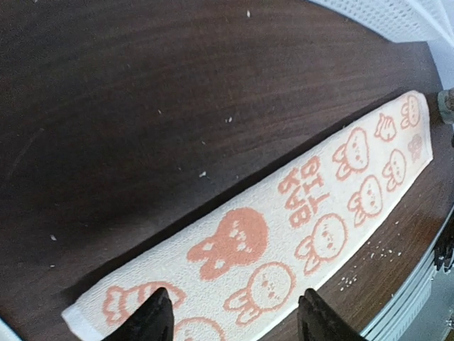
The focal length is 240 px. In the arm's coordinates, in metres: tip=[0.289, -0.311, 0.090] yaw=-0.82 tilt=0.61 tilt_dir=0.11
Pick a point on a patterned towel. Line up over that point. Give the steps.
Patterned towel: at (235, 271)
Going straight down, the gripper lands at: (194, 256)
Error right in the picture ≈ 0.033 m
Error up in the picture ≈ -0.016 m
Picture right, in the arm's axes = (cos(yaw), sin(yaw)) = (cos(-0.82), sin(-0.82)) = (0.682, -0.731)
Picture up, in the arm's axes = (-sin(yaw), cos(yaw)) = (0.731, 0.682)
Move = error right × picture right + error up × picture up = 0.033 × (0.682, -0.731) + (-0.016) × (0.731, 0.682) = (0.011, -0.035) m
Goal = tip + move = (0.289, -0.311) + (0.011, -0.035) = (0.300, -0.346) m
Length of the move = √(0.011² + (-0.035)²) = 0.037 m
Already lined up (within 0.02 m)? 0.037 ≥ 0.02, so no
